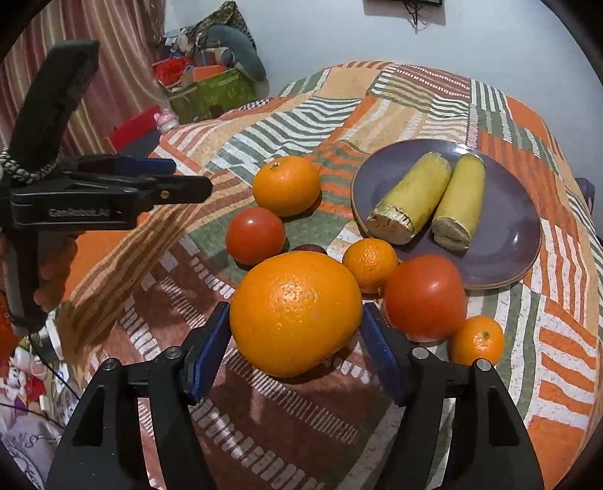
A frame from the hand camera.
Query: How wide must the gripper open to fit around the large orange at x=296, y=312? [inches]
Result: 2.5
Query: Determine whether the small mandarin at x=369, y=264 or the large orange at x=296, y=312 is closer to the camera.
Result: large orange
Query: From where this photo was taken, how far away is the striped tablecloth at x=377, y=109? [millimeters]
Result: 328
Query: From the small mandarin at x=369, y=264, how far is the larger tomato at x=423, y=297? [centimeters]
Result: 4.1
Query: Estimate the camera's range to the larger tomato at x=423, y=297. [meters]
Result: 0.098
